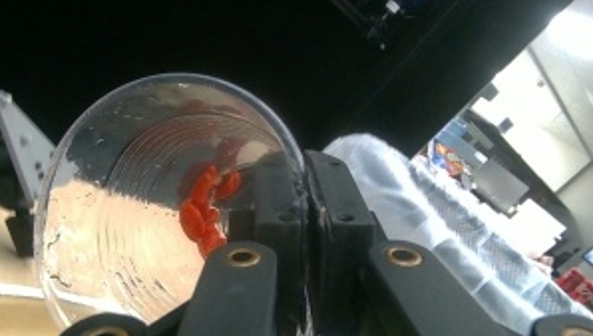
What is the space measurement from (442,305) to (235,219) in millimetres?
44

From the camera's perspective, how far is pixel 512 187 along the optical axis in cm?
397.4

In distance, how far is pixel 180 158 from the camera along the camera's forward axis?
0.16 metres

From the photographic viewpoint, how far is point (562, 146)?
4.38 metres

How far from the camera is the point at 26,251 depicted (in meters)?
0.36

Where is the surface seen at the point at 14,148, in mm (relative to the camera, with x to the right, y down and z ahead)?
(-180, -13, 260)

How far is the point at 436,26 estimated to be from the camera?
1268 millimetres

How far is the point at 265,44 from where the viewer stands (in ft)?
3.96

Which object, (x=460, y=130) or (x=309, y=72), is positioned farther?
(x=460, y=130)

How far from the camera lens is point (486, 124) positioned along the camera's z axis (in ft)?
13.31

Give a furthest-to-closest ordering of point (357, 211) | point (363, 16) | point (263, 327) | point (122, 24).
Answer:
1. point (363, 16)
2. point (122, 24)
3. point (357, 211)
4. point (263, 327)

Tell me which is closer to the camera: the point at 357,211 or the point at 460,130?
the point at 357,211

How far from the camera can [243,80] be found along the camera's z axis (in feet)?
4.10

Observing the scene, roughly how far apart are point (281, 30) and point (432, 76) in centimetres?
47.6

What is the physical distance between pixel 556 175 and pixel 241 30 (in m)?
4.31

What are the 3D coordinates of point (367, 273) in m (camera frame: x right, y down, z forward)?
(0.012, 0.018, 0.074)

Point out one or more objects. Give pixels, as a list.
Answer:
- cup (124, 217)

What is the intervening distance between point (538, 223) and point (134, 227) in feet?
5.86
